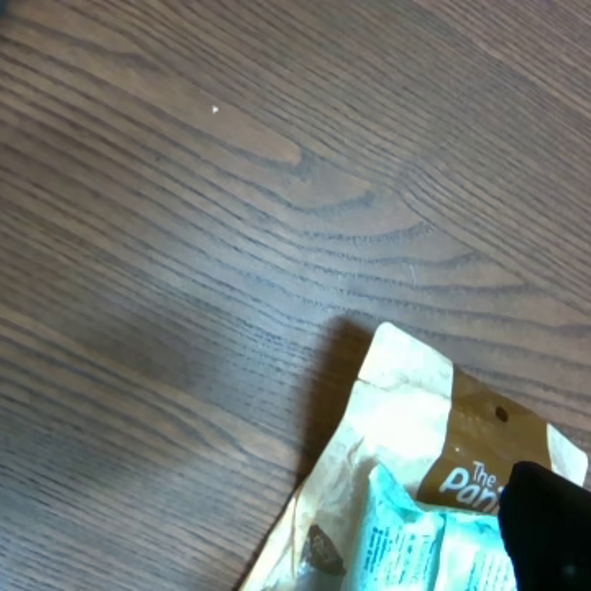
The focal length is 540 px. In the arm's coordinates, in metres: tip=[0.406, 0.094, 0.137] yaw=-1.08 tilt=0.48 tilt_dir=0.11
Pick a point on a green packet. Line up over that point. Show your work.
Green packet: at (430, 549)
Where the gripper would land: (177, 369)
Gap right in the image ≈ 0.090 m
Gap up in the image ≈ -0.061 m
Image right, in the arm's axes = (cos(yaw), sin(yaw)) = (cos(-1.08), sin(-1.08)) = (0.471, -0.882)
Image up, in the arm's axes = (-sin(yaw), cos(yaw)) = (0.882, 0.471)
Move = gap right × image right + gap up × image up = 0.090 × (0.471, -0.882) + (-0.061) × (0.882, 0.471) = (-0.011, -0.108) m
Goal = tip + move = (0.406, 0.094) + (-0.011, -0.108) = (0.395, -0.014) m
Distance to move = √((-0.011)² + (-0.108)²) = 0.109 m
Lined up before the move (within 0.02 m)? 0.109 ≥ 0.02, so no
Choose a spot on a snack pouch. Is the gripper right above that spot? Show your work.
Snack pouch: at (427, 424)
Where the gripper would land: (177, 369)
Gap right in the image ≈ 0.100 m
Gap up in the image ≈ -0.019 m
Image right, in the arm's axes = (cos(yaw), sin(yaw)) = (cos(-1.08), sin(-1.08)) = (0.471, -0.882)
Image up, in the arm's axes = (-sin(yaw), cos(yaw)) = (0.882, 0.471)
Move = gap right × image right + gap up × image up = 0.100 × (0.471, -0.882) + (-0.019) × (0.882, 0.471) = (0.030, -0.097) m
Goal = tip + move = (0.406, 0.094) + (0.030, -0.097) = (0.436, -0.003) m
Distance to move = √(0.030² + (-0.097)²) = 0.102 m
Lined up (within 0.02 m)? 0.102 ≥ 0.02, so no
